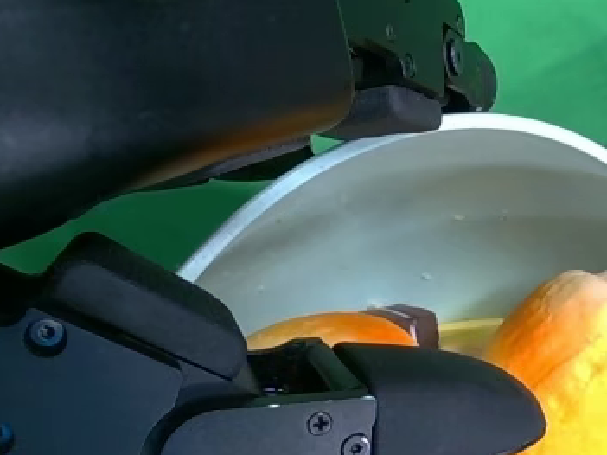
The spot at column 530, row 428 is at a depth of 132 millimeters.
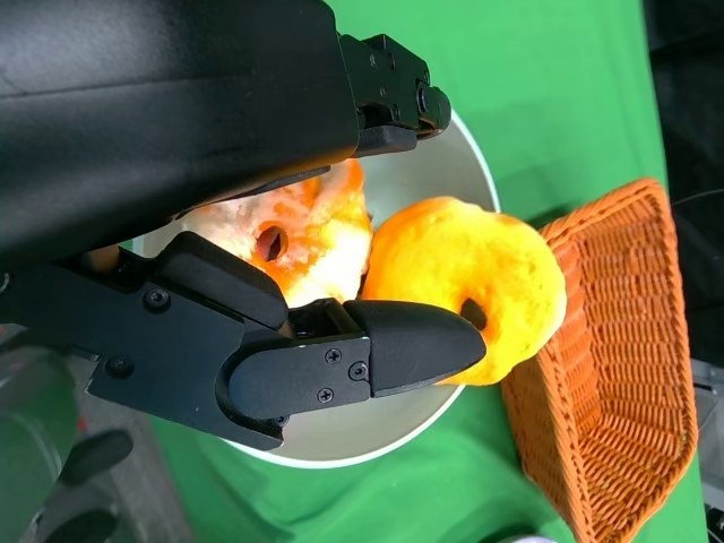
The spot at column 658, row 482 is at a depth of 414 millimeters.
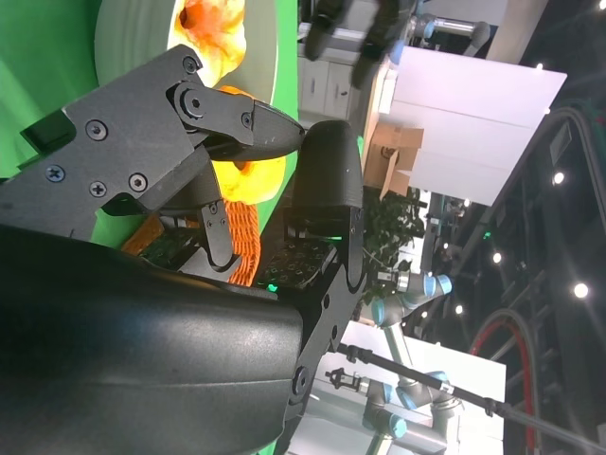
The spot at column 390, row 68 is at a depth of 2126 millimeters.
